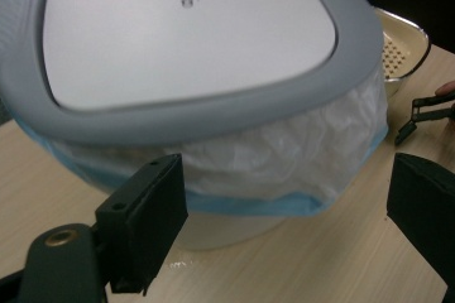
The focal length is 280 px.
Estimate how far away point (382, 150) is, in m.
0.411
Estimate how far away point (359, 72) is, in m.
0.142
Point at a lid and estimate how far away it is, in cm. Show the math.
Pixel: (181, 51)
Edge pixels: (44, 54), (327, 54)
Apparent span = 327 - 44 = 283 px
True span ~ 14.2 cm
Depth = focal length * true span / apparent span = 280 * 14.2 / 283 = 14.0 cm
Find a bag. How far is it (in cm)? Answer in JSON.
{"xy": [276, 164], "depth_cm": 14.3}
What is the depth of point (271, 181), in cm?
15.0
